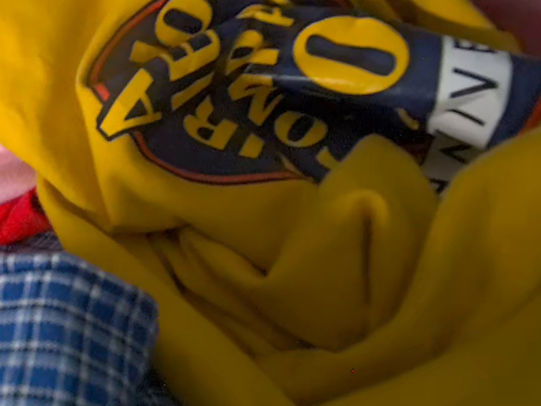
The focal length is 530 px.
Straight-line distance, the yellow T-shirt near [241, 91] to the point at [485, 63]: 69 mm.
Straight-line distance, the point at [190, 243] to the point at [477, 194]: 75 mm.
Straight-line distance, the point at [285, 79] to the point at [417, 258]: 62 mm.
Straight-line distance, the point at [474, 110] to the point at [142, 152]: 97 mm.
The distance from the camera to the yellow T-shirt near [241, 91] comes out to 182 mm.
